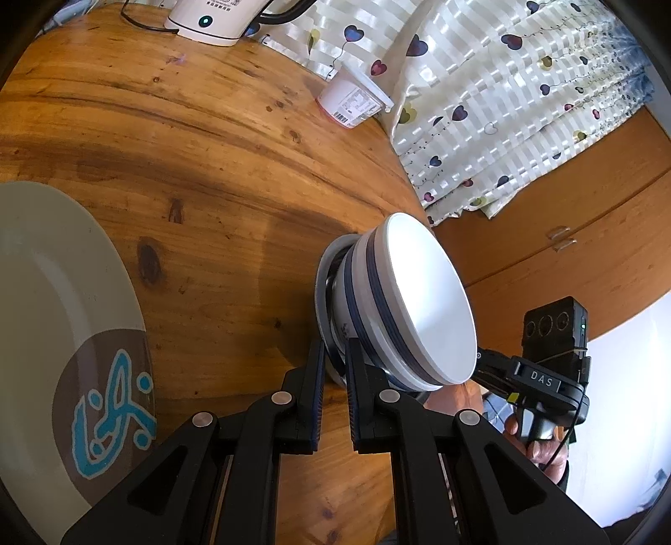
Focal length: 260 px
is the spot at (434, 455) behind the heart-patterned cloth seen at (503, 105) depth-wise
No
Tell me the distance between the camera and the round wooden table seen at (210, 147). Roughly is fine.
17 cm
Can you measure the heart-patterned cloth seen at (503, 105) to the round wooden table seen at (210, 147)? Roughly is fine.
93 cm
